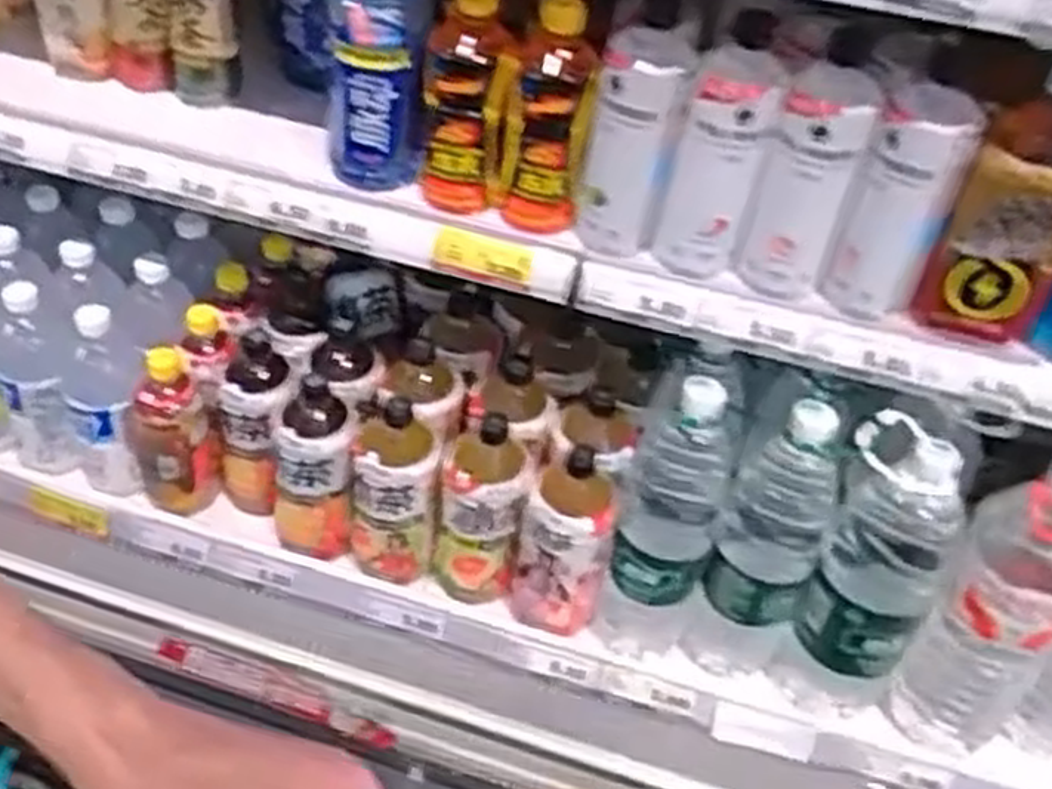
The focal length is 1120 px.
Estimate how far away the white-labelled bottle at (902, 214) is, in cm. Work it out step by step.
Endpoints: (945, 87), (862, 320)
True size ≈ 18.8 cm
Size in the image = √((945 - 862)² + (320 - 87)²) = 247 px
Depth = focal length · true size / size in the image = 1120 · 18.8 / 247 = 85.2 cm
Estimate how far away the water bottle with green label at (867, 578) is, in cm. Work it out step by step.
Endpoints: (919, 416), (814, 710)
True size ≈ 27.2 cm
Size in the image = √((919 - 814)² + (710 - 416)²) = 312 px
Depth = focal length · true size / size in the image = 1120 · 27.2 / 312 = 97.6 cm
